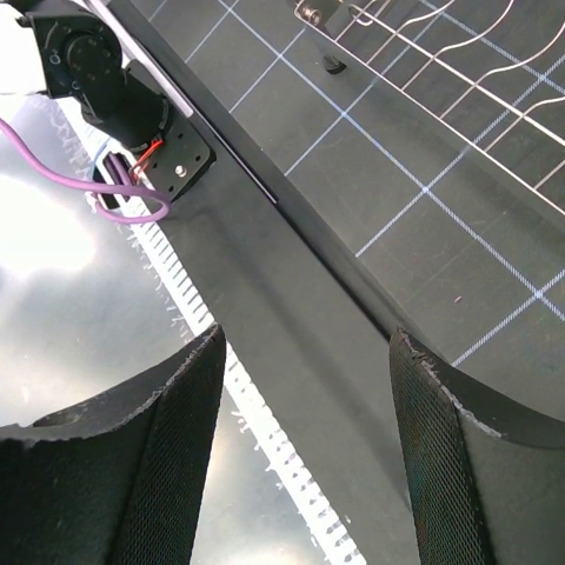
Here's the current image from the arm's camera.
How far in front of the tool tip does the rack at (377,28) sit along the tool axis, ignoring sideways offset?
13.1 inches from the fingertips.
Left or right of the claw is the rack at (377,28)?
My answer: right.
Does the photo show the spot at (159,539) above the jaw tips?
No.
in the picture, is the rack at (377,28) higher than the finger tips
Yes.
